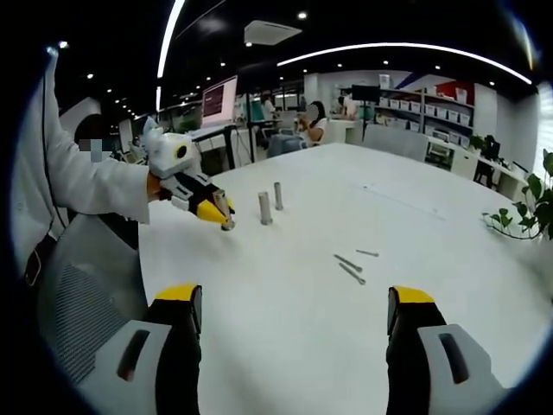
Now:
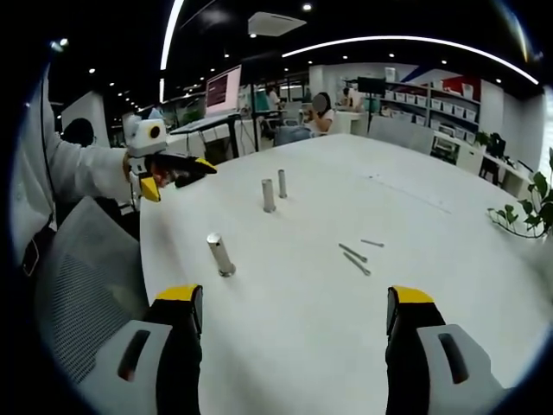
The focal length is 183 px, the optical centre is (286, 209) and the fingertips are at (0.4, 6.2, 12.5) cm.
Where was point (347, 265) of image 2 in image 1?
[343, 275]
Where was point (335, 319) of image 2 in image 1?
[332, 327]
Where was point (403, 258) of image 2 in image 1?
[397, 266]
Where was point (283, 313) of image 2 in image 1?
[281, 321]
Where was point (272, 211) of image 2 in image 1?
[269, 223]
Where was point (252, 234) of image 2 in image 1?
[249, 246]
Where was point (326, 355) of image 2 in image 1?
[323, 361]
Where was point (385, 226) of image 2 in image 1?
[380, 236]
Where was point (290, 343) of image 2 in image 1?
[288, 349]
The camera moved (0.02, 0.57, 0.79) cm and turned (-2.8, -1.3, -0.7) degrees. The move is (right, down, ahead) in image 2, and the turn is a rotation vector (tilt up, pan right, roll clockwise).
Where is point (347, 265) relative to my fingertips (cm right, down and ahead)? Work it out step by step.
Match in image 1: (343, 275)
Lens distortion: small
Without the rotation = (343, 275) rotated by (2.8, 1.3, 0.7) degrees = (346, 266)
Disparity in x = 346 - 347 = -1 px, too small to triangulate
Estimated depth: about 24.2 cm
Right of the camera: about 8.7 cm
Down from the camera: about 8.0 cm
Offset = (right, down, depth) - fingertips = (8.7, 8.0, 24.2) - (0.4, 6.2, 12.5) = (8.3, 1.8, 11.7) cm
Would the fingertips close on that exact spot? no
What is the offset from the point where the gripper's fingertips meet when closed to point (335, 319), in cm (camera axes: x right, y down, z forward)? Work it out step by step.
Match in image 1: (332, 327)
Lens distortion: too large to triangulate
Estimated depth: about 17.5 cm
Right of the camera: about 5.5 cm
Down from the camera: about 12.5 cm
Offset = (right, down, depth) - fingertips = (5.5, 12.5, 17.5) - (0.4, 6.2, 12.5) = (5.1, 6.3, 5.0) cm
Would the fingertips close on that exact spot? no
